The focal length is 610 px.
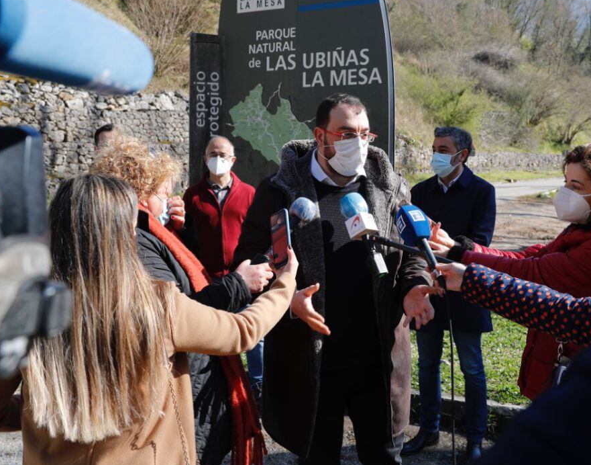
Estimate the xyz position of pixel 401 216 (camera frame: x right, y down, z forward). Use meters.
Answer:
(0.44, -0.07, 2.52)

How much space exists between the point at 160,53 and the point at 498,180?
17.9m

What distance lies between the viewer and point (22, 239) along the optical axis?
623mm

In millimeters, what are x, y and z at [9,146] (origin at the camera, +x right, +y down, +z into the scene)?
(-307, -93, 647)

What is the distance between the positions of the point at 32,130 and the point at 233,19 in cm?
428

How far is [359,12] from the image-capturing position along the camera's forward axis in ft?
13.2

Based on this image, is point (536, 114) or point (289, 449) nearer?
point (289, 449)

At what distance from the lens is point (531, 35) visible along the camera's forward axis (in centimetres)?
5884

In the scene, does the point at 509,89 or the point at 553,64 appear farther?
the point at 553,64

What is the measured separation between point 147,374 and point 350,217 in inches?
46.5

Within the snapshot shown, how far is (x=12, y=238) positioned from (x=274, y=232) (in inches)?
71.4

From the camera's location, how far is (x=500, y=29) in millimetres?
55909

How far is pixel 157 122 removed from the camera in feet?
54.1

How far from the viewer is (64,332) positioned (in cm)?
167

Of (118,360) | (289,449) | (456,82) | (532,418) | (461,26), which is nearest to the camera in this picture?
(532,418)

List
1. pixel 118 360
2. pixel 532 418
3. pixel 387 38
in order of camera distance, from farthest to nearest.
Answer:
1. pixel 387 38
2. pixel 118 360
3. pixel 532 418

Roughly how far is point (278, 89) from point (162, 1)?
67.6 feet

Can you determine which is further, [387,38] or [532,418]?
[387,38]

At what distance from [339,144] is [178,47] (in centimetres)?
2017

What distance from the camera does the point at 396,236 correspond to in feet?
9.28

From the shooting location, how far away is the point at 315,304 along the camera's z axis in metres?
2.62

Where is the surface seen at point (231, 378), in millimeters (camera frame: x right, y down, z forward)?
(-251, 568, 2386)

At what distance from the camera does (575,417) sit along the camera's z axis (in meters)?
0.66
